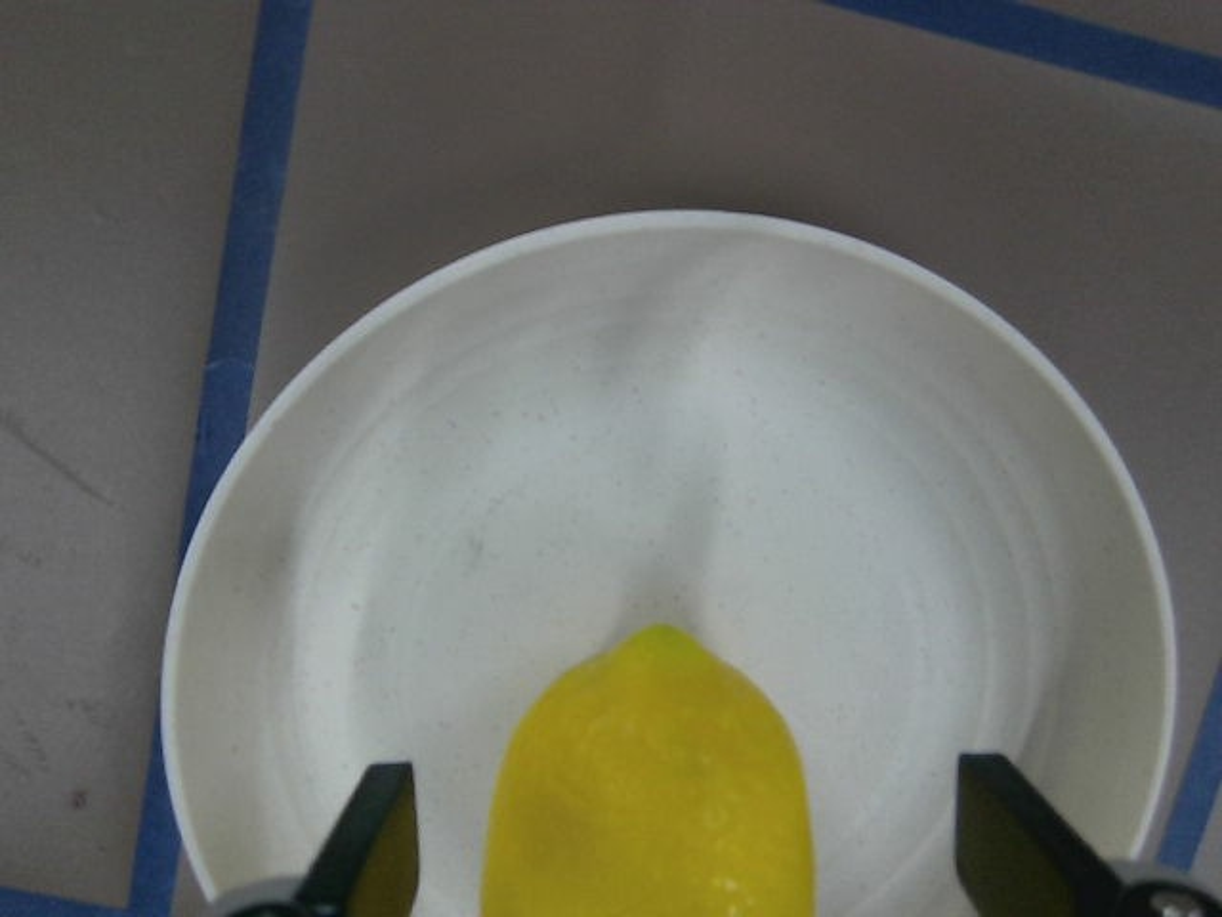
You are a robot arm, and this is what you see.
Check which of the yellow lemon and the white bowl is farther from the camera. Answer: The white bowl.
